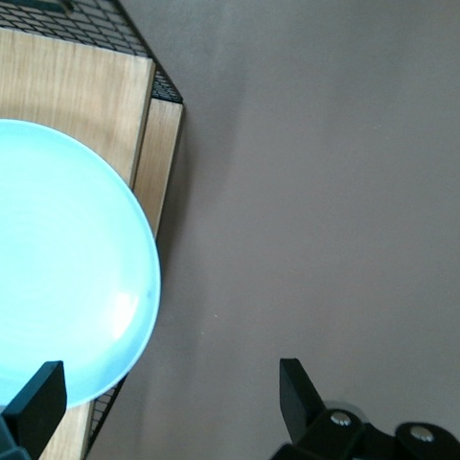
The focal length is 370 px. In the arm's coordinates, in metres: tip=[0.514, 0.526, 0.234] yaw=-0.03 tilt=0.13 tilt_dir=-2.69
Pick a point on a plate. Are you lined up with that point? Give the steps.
Plate: pixel (23, 256)
Spot straight below the gripper: (209, 249)
Gap right in the image ≈ -0.107 m
Gap up in the image ≈ 0.032 m
Image right, in the arm's axes = (cos(yaw), sin(yaw)) = (cos(-0.03), sin(-0.03)) = (1.000, -0.030)
Image up, in the arm's axes = (-sin(yaw), cos(yaw)) = (0.030, 1.000)
Move = gap right * image right + gap up * image up = -0.107 * (1.000, -0.030) + 0.032 * (0.030, 1.000) = (-0.106, 0.035) m
New position = tip + move = (0.514, 0.526) + (-0.106, 0.035) = (0.408, 0.561) m
Distance to move = sqrt((-0.106)^2 + 0.035^2) = 0.112 m
Lined up (within 0.02 m)? 0.112 >= 0.02, so no
